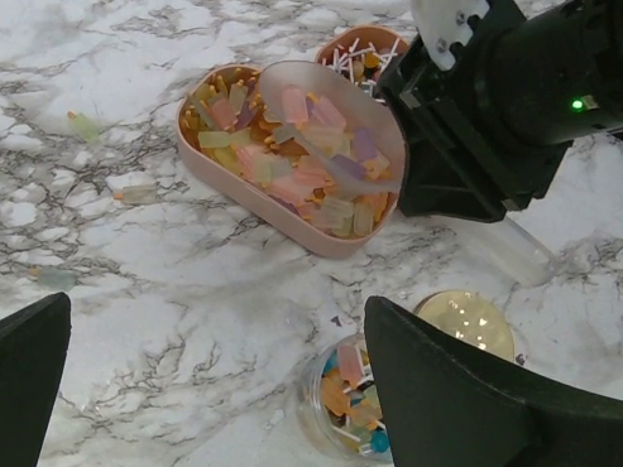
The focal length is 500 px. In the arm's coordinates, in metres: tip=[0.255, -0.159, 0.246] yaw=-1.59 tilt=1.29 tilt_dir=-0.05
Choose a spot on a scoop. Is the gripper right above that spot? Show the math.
Scoop: at (315, 80)
Where the gripper would land: (199, 397)
Offset right in the picture ≈ 0.071 m
Offset up in the picture ≈ 0.197 m
Picture right, in the arm's axes = (cos(yaw), sin(yaw)) = (cos(-1.59), sin(-1.59)) = (-0.019, -1.000)
Picture up, in the arm's axes = (-sin(yaw), cos(yaw)) = (1.000, -0.019)
Move = offset right · picture right + offset up · picture up = 0.071 · (-0.019, -1.000) + 0.197 · (1.000, -0.019) = (0.196, -0.075) m
Target = tip + move = (0.255, -0.159) + (0.196, -0.075) = (0.451, -0.234) m
Length of the move = √(0.196² + (-0.075)²) = 0.210 m
Lined up (within 0.02 m)? 0.210 ≥ 0.02, so no
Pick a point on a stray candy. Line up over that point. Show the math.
Stray candy: at (78, 121)
Where the gripper would land: (199, 397)
Offset right in the picture ≈ -0.114 m
Offset up in the picture ≈ 0.234 m
Picture right, in the arm's axes = (cos(yaw), sin(yaw)) = (cos(-1.59), sin(-1.59)) = (-0.019, -1.000)
Picture up, in the arm's axes = (-sin(yaw), cos(yaw)) = (1.000, -0.019)
Move = offset right · picture right + offset up · picture up = -0.114 · (-0.019, -1.000) + 0.234 · (1.000, -0.019) = (0.236, 0.110) m
Target = tip + move = (0.255, -0.159) + (0.236, 0.110) = (0.491, -0.049) m
Length of the move = √(0.236² + 0.110²) = 0.260 m
Lined up before moving (within 0.02 m)? 0.260 ≥ 0.02, so no
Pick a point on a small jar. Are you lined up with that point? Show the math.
Small jar: at (345, 427)
Where the gripper would land: (199, 397)
Offset right in the picture ≈ 0.103 m
Offset up in the picture ≈ -0.021 m
Picture right, in the arm's axes = (cos(yaw), sin(yaw)) = (cos(-1.59), sin(-1.59)) = (-0.019, -1.000)
Picture up, in the arm's axes = (-sin(yaw), cos(yaw)) = (1.000, -0.019)
Move = offset right · picture right + offset up · picture up = 0.103 · (-0.019, -1.000) + (-0.021) · (1.000, -0.019) = (-0.023, -0.103) m
Target = tip + move = (0.255, -0.159) + (-0.023, -0.103) = (0.232, -0.262) m
Length of the move = √((-0.023)² + (-0.103)²) = 0.106 m
Lined up (within 0.02 m)? 0.106 ≥ 0.02, so no
